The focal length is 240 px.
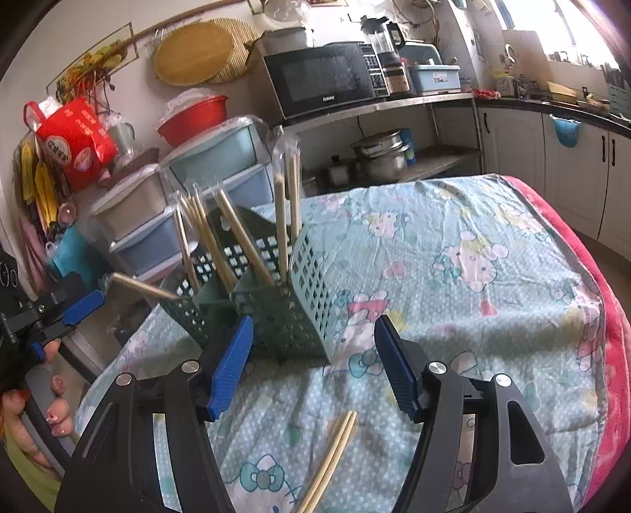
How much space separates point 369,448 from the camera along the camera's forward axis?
5.70 inches

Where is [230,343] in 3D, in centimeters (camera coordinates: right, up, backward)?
(-3.4, -3.4, -9.0)

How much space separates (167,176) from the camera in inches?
26.90

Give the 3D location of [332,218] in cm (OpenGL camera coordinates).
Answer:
(4.1, 8.7, -51.0)

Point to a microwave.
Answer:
[319, 79]

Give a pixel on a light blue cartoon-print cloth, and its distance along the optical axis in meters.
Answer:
(473,276), 0.250 meters

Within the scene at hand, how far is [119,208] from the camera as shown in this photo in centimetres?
63.1

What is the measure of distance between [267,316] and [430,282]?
194mm

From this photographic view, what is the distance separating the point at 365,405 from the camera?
18.1 cm

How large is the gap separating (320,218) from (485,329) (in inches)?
16.03

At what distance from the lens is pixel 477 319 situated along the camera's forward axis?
192 millimetres

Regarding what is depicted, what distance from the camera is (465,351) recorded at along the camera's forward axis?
0.175 meters

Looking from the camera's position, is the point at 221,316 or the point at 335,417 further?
the point at 221,316

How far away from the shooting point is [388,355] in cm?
9.3

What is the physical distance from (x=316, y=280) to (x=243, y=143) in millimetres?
680

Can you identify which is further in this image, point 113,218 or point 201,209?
point 113,218

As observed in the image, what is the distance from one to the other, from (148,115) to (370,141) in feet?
3.330

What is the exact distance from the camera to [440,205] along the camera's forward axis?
413mm

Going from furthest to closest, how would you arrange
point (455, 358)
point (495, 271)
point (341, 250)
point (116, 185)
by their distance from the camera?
1. point (116, 185)
2. point (341, 250)
3. point (495, 271)
4. point (455, 358)
